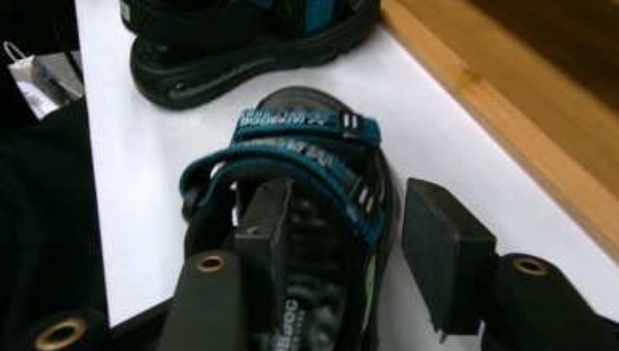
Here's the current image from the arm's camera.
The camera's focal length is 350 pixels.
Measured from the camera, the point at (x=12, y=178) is 31.3 cm away.
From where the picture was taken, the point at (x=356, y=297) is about 12.0 cm away.
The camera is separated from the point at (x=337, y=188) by 13.1 cm.
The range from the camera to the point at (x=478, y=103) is 22.1 cm.
